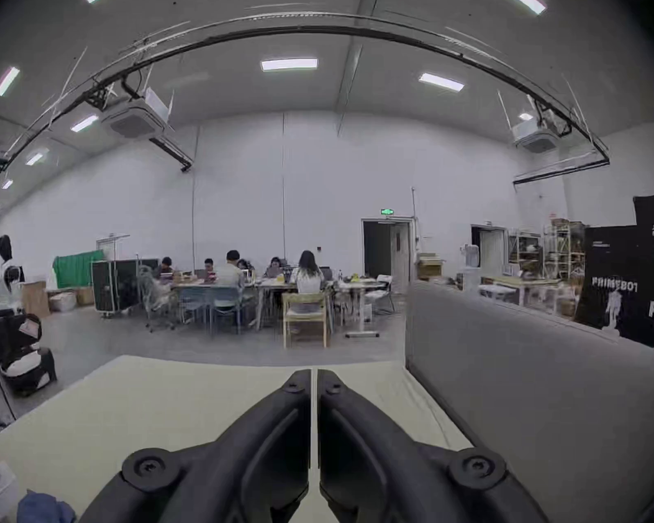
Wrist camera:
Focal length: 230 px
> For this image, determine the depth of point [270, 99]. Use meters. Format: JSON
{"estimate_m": 5.238}
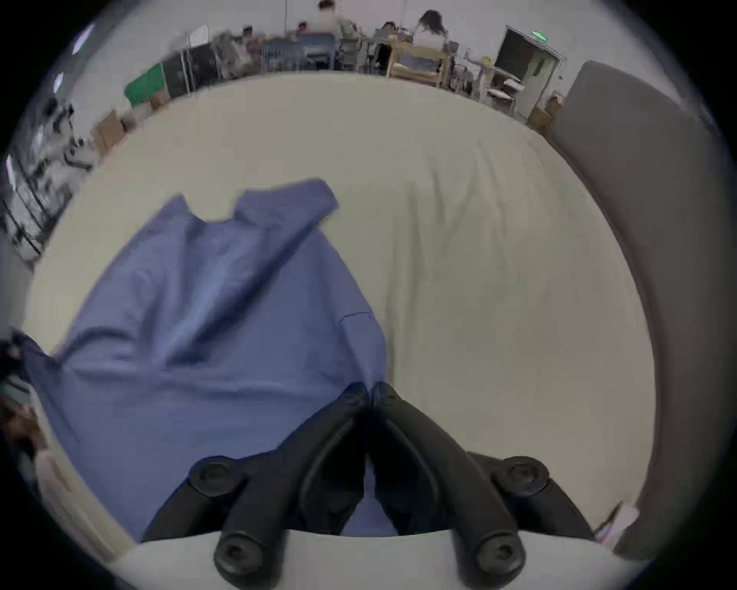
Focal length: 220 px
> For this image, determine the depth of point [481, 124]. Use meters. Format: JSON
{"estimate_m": 0.481}
